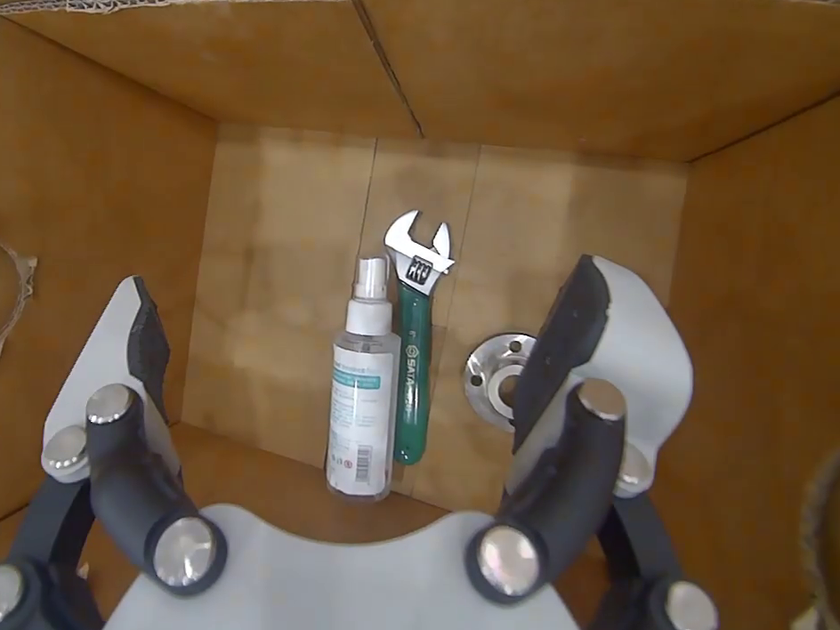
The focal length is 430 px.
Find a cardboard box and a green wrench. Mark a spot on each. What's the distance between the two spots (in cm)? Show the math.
Cardboard box: pixel (68, 208), depth: about 20.2 cm
Green wrench: pixel (410, 360), depth: about 25.1 cm
Gap across the image: about 18.9 cm
Depth gap = 25.1 - 20.2 = 4.9 cm
Distance = sqrt(gap across the image^2 + depth gap^2) = sqrt(18.9^2 + 4.9^2) = 19.5 cm
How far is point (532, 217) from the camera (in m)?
0.24
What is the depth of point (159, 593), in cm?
5.3
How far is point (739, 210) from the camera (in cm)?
16.5
